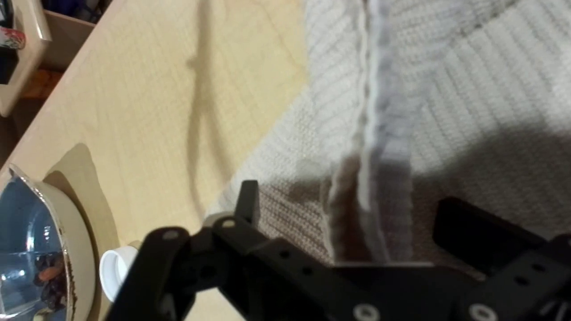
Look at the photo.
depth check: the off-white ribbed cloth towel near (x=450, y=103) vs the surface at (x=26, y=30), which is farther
surface at (x=26, y=30)

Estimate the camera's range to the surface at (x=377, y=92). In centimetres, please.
13.4

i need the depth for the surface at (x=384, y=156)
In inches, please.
5.3

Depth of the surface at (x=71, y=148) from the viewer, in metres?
0.333

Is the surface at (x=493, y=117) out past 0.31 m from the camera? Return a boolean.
False

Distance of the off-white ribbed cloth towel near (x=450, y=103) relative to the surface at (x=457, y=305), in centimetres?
9.2

